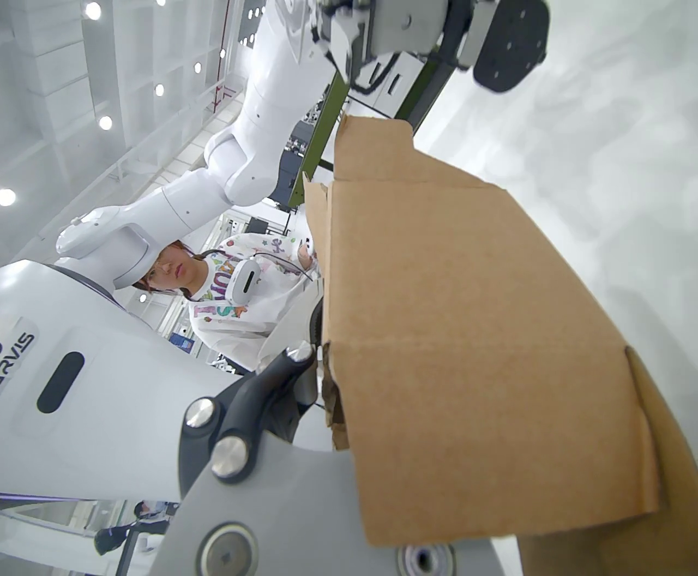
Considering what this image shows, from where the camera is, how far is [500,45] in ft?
0.520

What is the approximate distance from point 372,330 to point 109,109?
6328 millimetres

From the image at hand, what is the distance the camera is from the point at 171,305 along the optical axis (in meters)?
5.233

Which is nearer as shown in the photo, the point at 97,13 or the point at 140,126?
the point at 97,13

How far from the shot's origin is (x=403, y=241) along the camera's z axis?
8.9 cm

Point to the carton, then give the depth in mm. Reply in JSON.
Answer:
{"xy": [463, 339], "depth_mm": 64}

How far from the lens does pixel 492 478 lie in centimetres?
5.1

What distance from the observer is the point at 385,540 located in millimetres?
46

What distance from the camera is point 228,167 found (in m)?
0.427

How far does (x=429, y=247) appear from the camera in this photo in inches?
3.46

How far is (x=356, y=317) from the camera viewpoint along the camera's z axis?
68 mm

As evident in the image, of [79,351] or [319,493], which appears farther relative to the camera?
[79,351]

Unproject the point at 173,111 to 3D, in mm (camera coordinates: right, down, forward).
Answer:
(-3625, -3531, 5413)

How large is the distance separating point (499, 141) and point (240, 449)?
37.1 centimetres

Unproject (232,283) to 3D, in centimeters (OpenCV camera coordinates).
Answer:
(-34.2, 2.6, 81.3)

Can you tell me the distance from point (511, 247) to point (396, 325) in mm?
55

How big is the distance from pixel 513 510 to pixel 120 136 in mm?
6537
